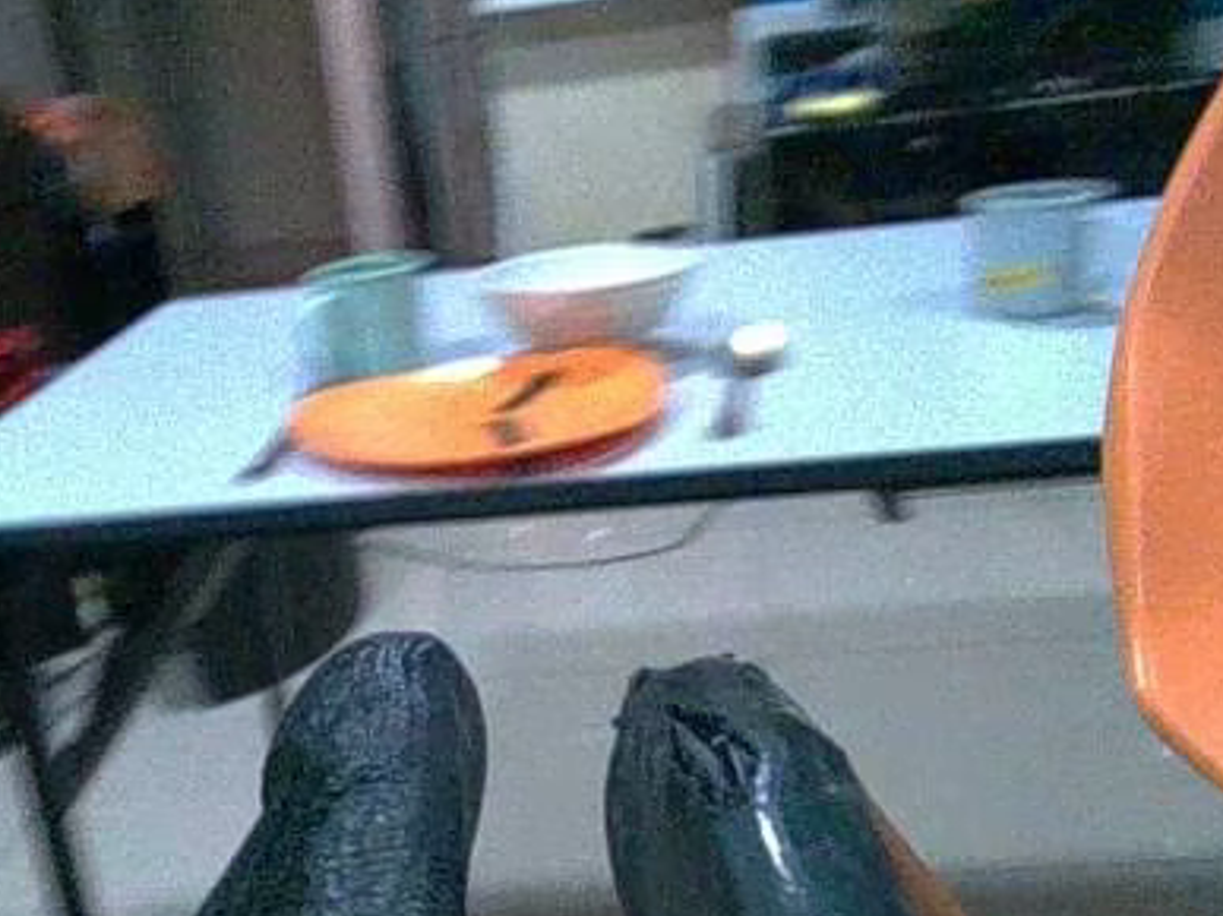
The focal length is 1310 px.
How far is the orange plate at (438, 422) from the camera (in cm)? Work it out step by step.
Actual size ≈ 21.6 cm
Edges: (300, 445), (662, 387)
Apparent size = √((662 - 300)² + (445 - 387)²) = 367 px
Distance from the camera = focal length · actual size / apparent size = 1310 · 21.6 / 367 = 77.1 cm
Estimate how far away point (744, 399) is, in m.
0.780
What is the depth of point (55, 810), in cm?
82.2
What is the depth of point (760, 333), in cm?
82.0
